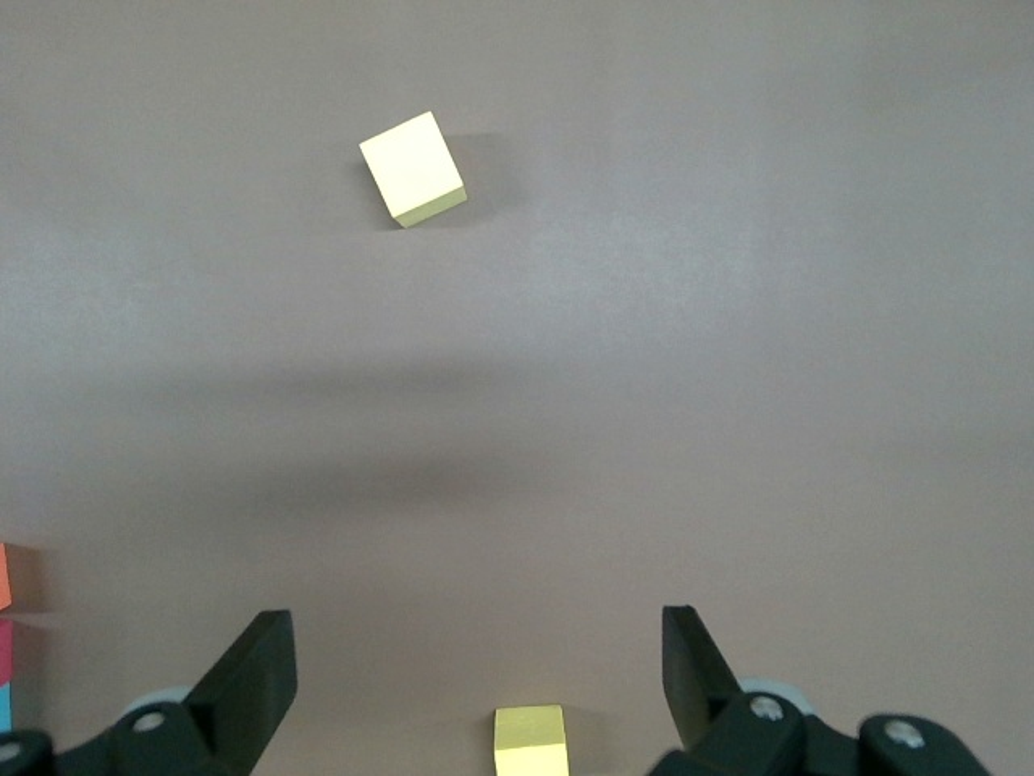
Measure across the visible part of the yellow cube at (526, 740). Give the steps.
Actual size ≈ 6.4 cm
Opposite edges: (493, 740), (566, 740)
Size in the image = 566 - 493 = 73 px
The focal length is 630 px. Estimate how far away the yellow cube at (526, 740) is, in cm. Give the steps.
Depth = focal length * actual size / size in the image = 630 * 6.4 / 73 = 55.2 cm
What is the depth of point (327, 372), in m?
0.553
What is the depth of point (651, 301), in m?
0.547
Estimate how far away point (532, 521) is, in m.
0.570
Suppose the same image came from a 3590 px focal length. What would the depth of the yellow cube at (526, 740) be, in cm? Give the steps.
Depth = focal length * actual size / size in the image = 3590 * 6.4 / 73 = 314.7 cm
